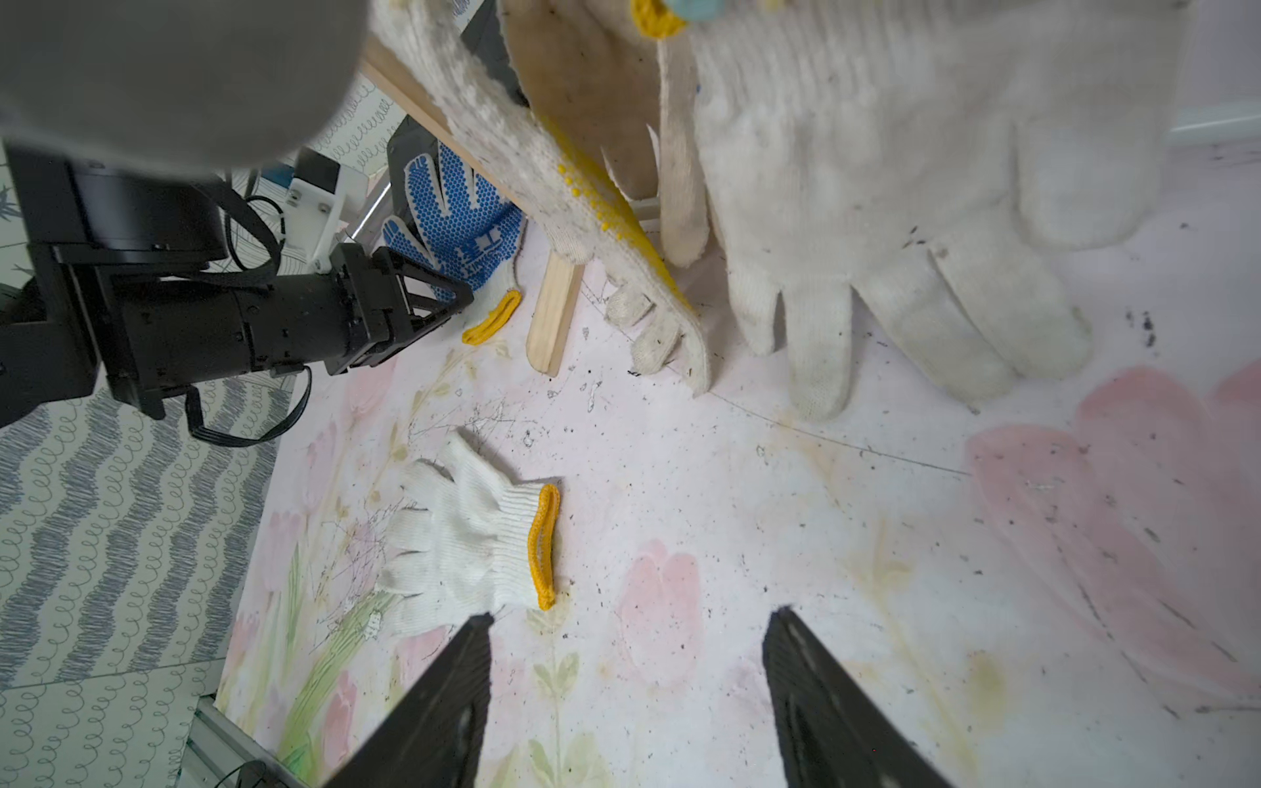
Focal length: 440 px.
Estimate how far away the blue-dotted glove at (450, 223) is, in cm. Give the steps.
Physical size ≈ 16.2 cm
Opposite edges: (405, 168), (517, 304)
Apparent size = √((517 - 405)² + (304 - 168)²) = 176 px
Distance = focal length × physical size / apparent size = 440 × 16.2 / 176 = 40.5 cm
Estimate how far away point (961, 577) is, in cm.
17.2
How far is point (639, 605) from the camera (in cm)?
24.8
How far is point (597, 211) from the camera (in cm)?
16.4
